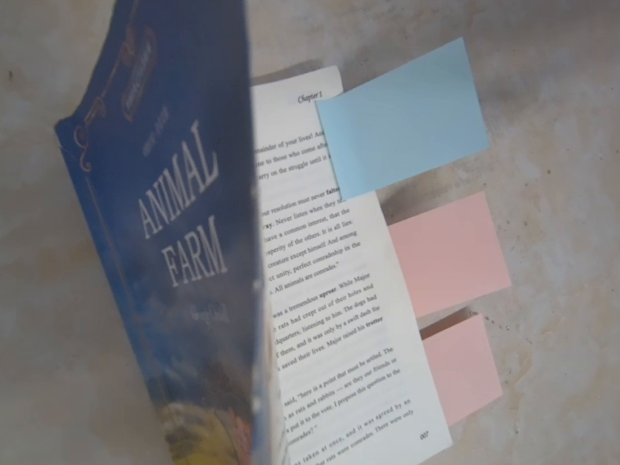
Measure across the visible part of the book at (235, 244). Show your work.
True size ≈ 14.3 cm
Edges: (111, 288), (374, 195)
Size in pixels = √((374 - 111)² + (288 - 195)²) = 279 px
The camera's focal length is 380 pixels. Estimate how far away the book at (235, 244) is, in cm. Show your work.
Distance from the camera = focal length · true size / size in pixels = 380 · 14.3 / 279 = 19.5 cm
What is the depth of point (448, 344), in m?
0.22
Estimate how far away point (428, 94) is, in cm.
17.7
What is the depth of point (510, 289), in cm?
24.5
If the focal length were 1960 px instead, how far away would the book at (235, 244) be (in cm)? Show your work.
Distance from the camera = focal length · true size / size in pixels = 1960 · 14.3 / 279 = 100.5 cm
